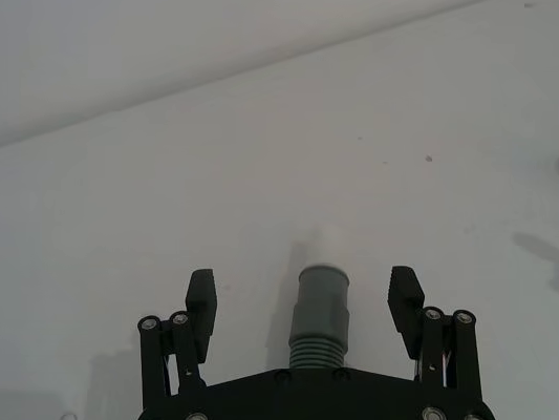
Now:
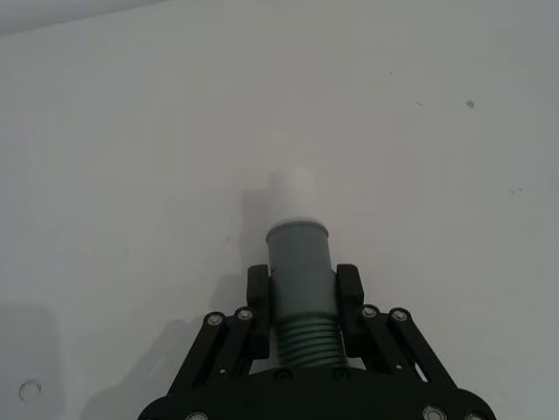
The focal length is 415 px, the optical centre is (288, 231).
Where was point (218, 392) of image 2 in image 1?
on the gripper
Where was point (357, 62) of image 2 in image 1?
[326, 139]
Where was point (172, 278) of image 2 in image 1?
hidden
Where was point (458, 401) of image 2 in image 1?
on the gripper
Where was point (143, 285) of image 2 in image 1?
hidden
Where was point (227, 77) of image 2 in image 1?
[221, 160]
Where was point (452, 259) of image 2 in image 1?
hidden
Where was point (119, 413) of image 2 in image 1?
out of view
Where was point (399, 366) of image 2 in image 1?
on the gripper
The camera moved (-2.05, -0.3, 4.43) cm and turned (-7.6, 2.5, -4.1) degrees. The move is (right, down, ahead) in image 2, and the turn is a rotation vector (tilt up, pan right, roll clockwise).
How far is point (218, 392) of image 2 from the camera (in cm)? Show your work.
In image 1: it moves with the camera, so can't triangulate
Depth by eye ≈ 10.4 cm
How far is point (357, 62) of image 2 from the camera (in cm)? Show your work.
In image 1: (326, 139)
Lens distortion: small
Corrected for the turn = (326, 139) rotated by (7.6, -2.5, 4.1) degrees = (318, 82)
Shift in x = 318 − 357 = -39 px
Pixels from centre = 318 − 288 = 30 px
Depth = (focal length × move right − pixels from centre × move ahead) / shift = (415 × (-2.05) − 30 × 4.43) / (-39) = (-850.75 − 132.9) / (-39) = -983.65 / (-39) = 25.2 cm
